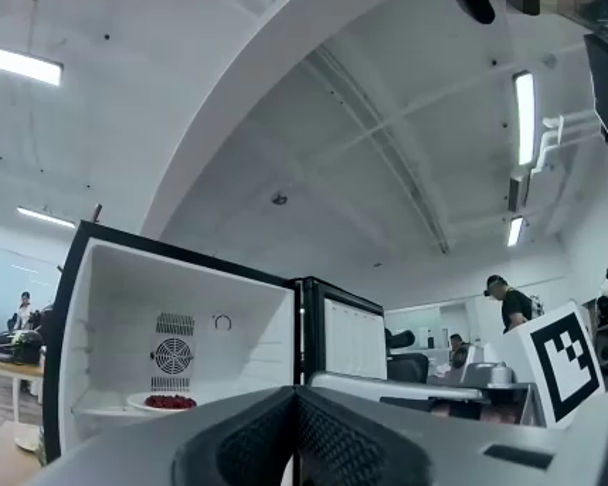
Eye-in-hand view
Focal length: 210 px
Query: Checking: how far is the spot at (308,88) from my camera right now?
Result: around 204 centimeters
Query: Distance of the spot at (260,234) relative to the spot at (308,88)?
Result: around 269 centimeters
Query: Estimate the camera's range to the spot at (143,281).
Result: around 33 centimeters
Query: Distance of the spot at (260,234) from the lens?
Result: around 414 centimeters
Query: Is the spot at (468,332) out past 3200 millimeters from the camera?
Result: yes
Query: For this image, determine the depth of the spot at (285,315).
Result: around 42 centimeters
